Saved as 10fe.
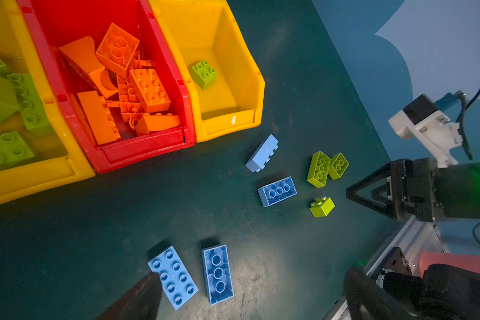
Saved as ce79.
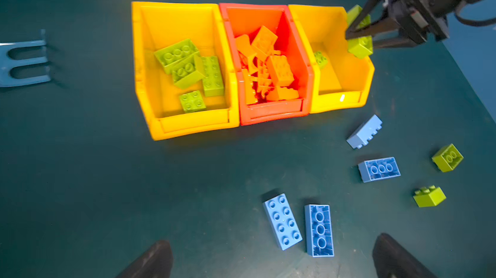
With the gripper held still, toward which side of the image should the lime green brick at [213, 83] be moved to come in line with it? Right
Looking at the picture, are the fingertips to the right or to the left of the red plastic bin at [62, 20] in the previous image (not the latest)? Right
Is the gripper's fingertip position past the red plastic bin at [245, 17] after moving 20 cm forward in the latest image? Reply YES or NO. NO
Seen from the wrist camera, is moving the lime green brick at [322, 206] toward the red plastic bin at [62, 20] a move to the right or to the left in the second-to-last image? Left
